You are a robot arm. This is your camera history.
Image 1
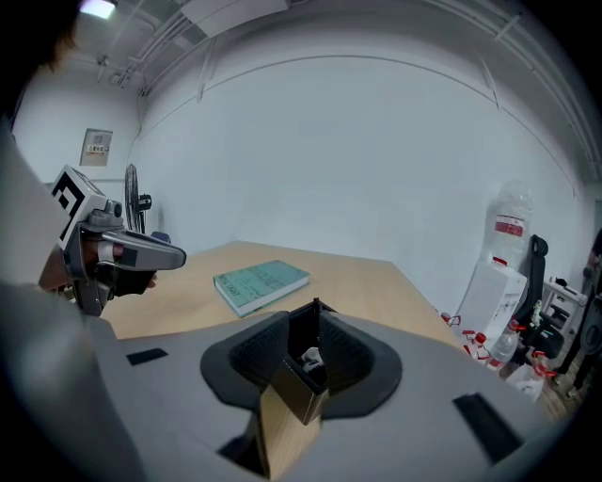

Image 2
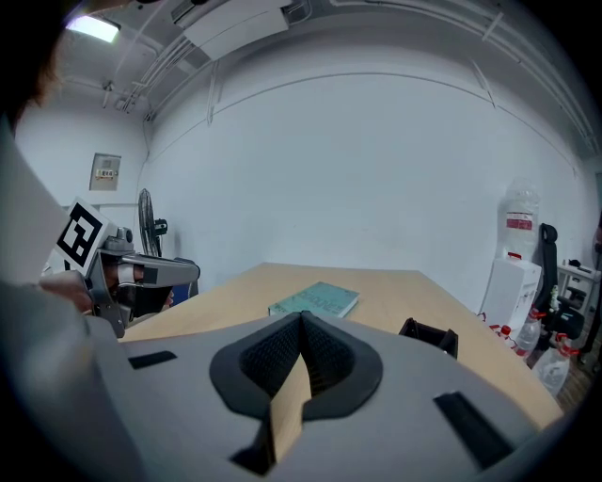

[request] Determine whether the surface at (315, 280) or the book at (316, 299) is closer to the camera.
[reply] The book at (316, 299).
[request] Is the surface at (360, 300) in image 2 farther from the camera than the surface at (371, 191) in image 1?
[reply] No.
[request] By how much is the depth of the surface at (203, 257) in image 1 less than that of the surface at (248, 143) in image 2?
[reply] 12.1 in.
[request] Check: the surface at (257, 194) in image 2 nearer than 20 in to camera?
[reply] No.
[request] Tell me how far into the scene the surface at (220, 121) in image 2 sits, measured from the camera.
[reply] 37.2 in.
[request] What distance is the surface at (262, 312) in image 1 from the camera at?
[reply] 11.8 in.
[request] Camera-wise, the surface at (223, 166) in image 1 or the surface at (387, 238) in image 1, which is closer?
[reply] The surface at (387, 238) in image 1.
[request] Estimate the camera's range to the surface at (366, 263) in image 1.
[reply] 26.5 in.
